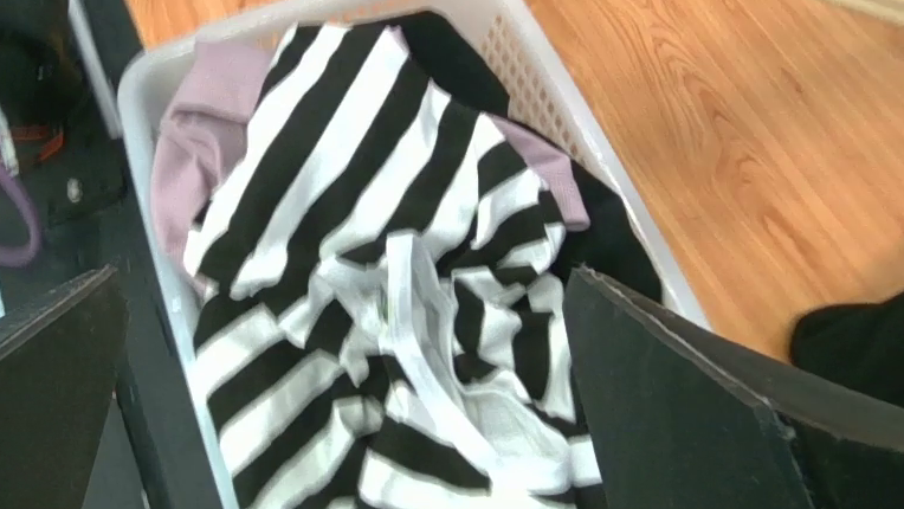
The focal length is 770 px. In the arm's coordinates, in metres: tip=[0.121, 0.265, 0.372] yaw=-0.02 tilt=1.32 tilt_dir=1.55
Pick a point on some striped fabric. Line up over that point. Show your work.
Striped fabric: pixel (395, 412)
Going straight down, the gripper lands at: (363, 445)
Gap right in the picture ~ 0.017 m
Gap up in the picture ~ 0.012 m
Picture right, in the arm's axes = (cos(yaw), sin(yaw)) = (cos(-0.02), sin(-0.02)) = (1.000, -0.020)
Picture up, in the arm's axes = (-sin(yaw), cos(yaw)) = (0.020, 1.000)
Move = gap right * picture right + gap up * picture up = 0.017 * (1.000, -0.020) + 0.012 * (0.020, 1.000) = (0.017, 0.012) m
New position = tip + move = (0.121, 0.265) + (0.017, 0.012) = (0.138, 0.277) m
Distance to move = sqrt(0.017**2 + 0.012**2) = 0.021 m
Already lined up (within 0.02 m)? 0.021 >= 0.02, so no
